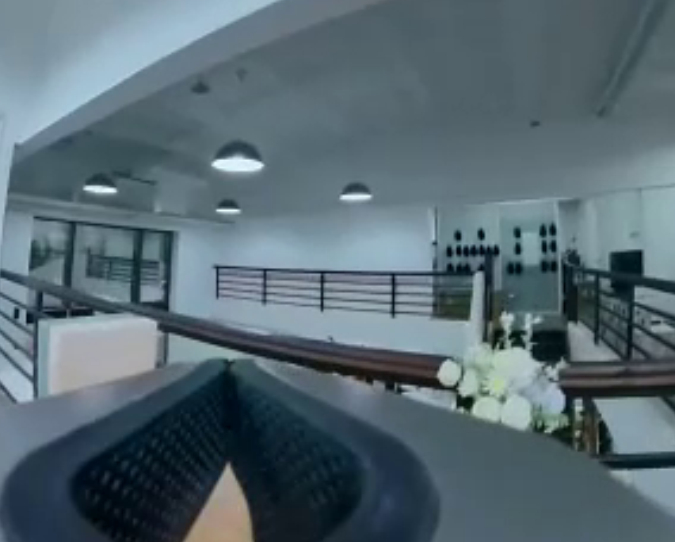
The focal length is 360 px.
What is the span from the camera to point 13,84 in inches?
75.48

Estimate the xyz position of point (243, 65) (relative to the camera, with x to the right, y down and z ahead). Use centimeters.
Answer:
(-93.8, -220.3, 335.1)

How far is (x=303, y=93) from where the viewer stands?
4.114m

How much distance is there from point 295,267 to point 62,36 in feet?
18.069

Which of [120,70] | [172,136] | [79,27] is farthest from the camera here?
[172,136]

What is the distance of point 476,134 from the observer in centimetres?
522.4

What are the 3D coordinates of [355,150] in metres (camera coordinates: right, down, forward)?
(0.354, -1.981, 5.910)

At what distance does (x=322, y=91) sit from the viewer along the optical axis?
4093 millimetres

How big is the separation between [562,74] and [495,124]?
1392 millimetres

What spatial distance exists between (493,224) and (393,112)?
2871mm

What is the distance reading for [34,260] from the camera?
14.365ft

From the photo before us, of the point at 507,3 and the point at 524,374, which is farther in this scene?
the point at 507,3

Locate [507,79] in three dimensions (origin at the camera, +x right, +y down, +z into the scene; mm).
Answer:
(2173, -2158, 3956)

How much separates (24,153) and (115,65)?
176.9 cm

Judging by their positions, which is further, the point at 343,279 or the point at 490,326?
the point at 343,279

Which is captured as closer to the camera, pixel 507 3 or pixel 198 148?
pixel 507 3

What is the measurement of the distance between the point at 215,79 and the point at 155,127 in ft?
5.767

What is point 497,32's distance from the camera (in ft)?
9.992

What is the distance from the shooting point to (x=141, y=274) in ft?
20.192

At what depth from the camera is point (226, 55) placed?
1.317 metres

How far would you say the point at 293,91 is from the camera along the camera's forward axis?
4018mm

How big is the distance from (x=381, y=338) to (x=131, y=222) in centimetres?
455.3

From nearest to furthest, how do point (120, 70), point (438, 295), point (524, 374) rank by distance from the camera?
1. point (524, 374)
2. point (120, 70)
3. point (438, 295)
